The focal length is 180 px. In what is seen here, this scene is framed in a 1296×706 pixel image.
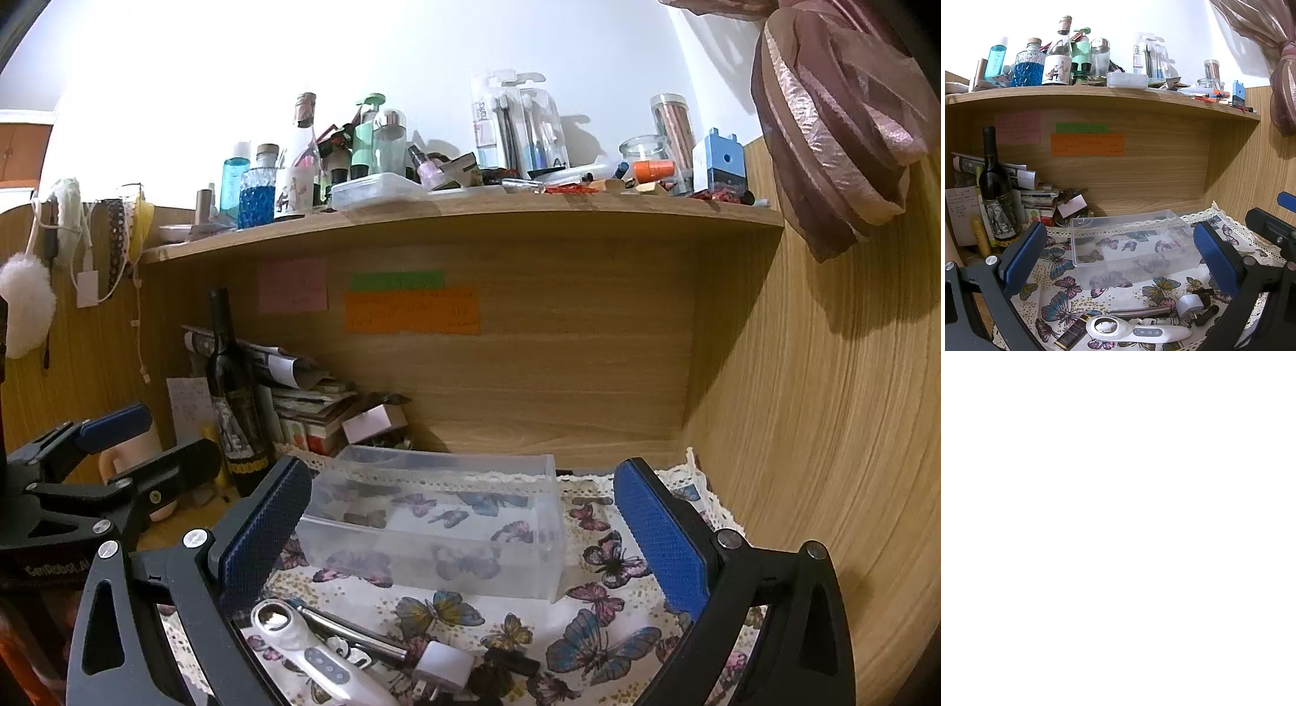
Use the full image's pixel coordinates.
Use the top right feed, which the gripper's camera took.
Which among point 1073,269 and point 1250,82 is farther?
point 1250,82

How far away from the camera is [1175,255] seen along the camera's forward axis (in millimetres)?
294

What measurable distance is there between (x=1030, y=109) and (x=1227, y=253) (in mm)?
485

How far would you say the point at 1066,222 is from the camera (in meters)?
0.425

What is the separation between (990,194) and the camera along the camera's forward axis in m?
0.262

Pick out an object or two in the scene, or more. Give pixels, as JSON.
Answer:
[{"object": "white wand", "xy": [1138, 330]}, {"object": "clear bin", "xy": [1132, 245]}]

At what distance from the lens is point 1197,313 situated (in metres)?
0.209

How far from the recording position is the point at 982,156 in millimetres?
399

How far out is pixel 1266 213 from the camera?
99 mm

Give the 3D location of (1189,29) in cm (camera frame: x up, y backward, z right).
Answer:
(54.1, -45.5, 26.1)

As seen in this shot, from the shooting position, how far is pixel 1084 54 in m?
0.336

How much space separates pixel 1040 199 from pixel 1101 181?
7.77 inches

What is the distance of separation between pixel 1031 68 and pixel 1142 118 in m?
0.333

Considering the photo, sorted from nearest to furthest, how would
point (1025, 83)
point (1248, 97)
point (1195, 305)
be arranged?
1. point (1195, 305)
2. point (1025, 83)
3. point (1248, 97)

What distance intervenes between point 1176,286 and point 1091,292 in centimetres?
15.9

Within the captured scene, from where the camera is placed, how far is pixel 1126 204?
0.551m

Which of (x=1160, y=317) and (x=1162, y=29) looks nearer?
(x=1160, y=317)

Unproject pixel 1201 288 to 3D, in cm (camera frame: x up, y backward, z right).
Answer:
(-22.0, -26.4, 15.5)
